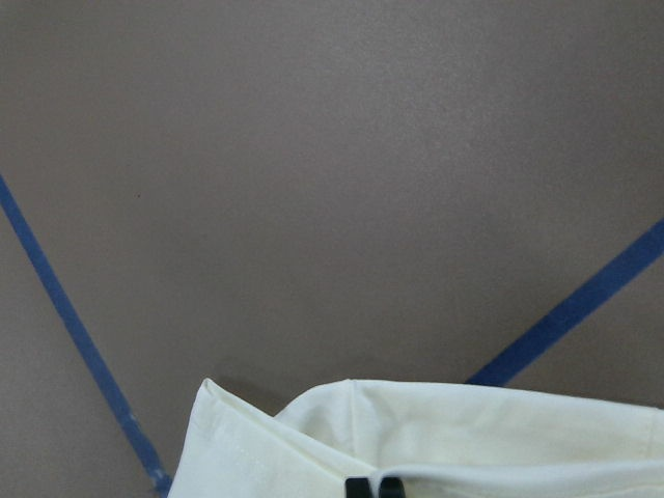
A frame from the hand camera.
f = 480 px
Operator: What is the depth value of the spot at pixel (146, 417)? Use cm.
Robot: It's about 24.2 cm away.
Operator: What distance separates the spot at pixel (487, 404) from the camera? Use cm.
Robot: Around 18.1 cm.
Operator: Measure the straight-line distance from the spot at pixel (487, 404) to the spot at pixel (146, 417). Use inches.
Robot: Somewhere around 6.5 in.
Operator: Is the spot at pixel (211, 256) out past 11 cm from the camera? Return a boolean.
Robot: true
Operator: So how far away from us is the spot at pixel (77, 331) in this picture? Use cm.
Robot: Roughly 26.6 cm.
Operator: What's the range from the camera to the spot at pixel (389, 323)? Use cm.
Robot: Maybe 21.0 cm.
